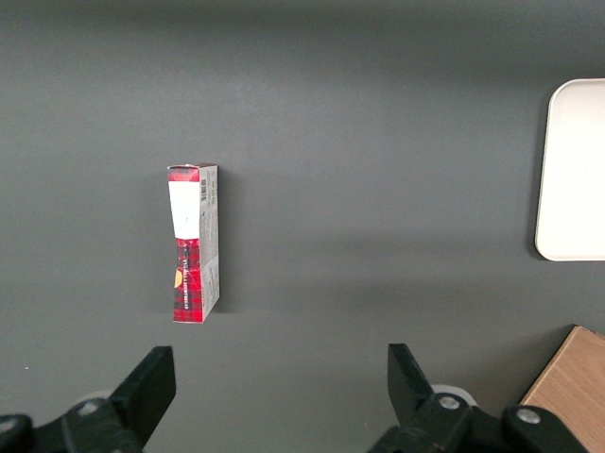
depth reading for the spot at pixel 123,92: 0.502 meters
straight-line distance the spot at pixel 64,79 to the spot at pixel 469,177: 0.583 meters
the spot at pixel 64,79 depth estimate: 0.498 meters
